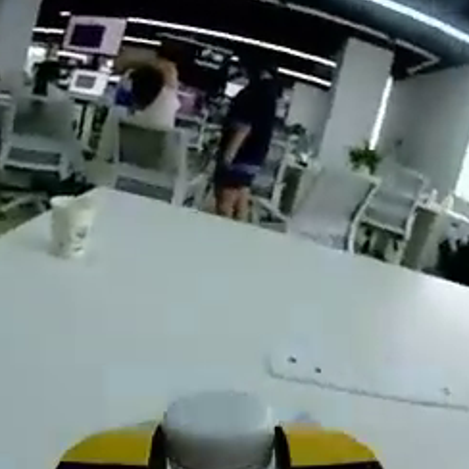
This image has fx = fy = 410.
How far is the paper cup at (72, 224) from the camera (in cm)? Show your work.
Real span ≈ 8.7 cm
Edge pixels: (72, 198), (72, 256)
Span in the image = 256 - 198 = 58 px
Distance = focal length * real span / span in the image = 410 * 8.7 / 58 = 61.5 cm
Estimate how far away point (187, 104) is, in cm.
316.5
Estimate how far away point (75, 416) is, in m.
0.318
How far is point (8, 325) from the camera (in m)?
0.409
